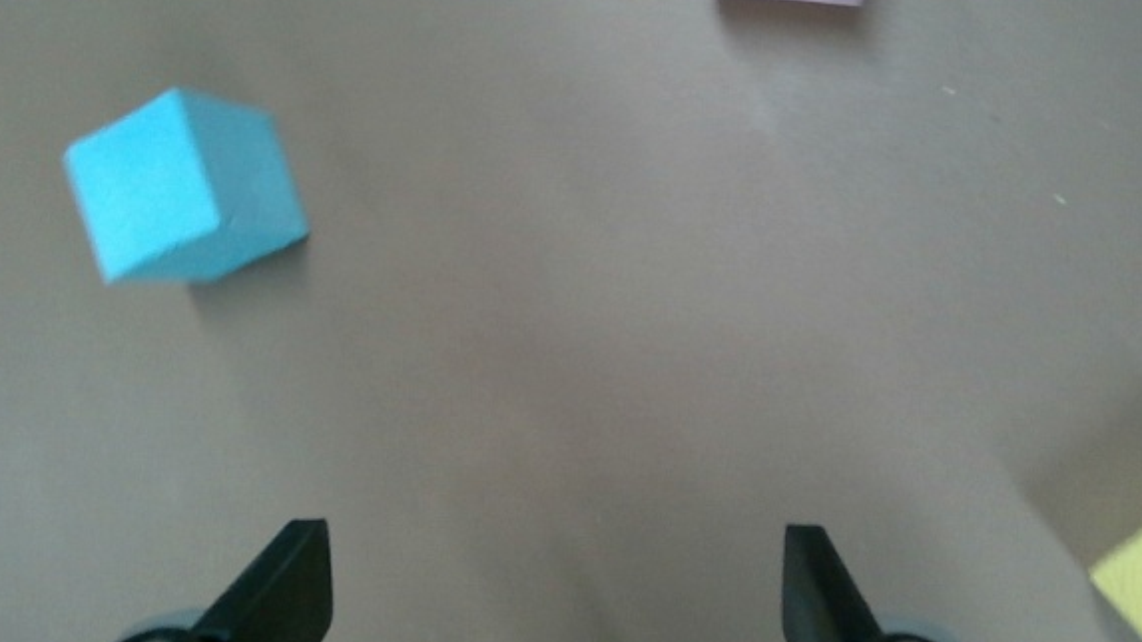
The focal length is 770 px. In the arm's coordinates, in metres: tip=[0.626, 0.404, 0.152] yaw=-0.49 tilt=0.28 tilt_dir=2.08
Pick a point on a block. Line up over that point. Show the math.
Block: pixel (182, 186)
Going straight down, the gripper lands at: (676, 419)
Offset right in the picture: about -0.189 m
Offset up in the picture: about 0.097 m
Picture right, in the arm's axes = (cos(yaw), sin(yaw)) = (cos(-0.49), sin(-0.49)) = (0.882, -0.471)
Picture up, in the arm's axes = (-sin(yaw), cos(yaw)) = (0.471, 0.882)
Move = offset right * picture right + offset up * picture up = -0.189 * (0.882, -0.471) + 0.097 * (0.471, 0.882) = (-0.121, 0.175) m
Target = tip + move = (0.626, 0.404) + (-0.121, 0.175) = (0.505, 0.579) m
Length of the move = sqrt((-0.121)^2 + 0.175^2) = 0.213 m
Lined up before the move (within 0.02 m)? 0.213 >= 0.02, so no
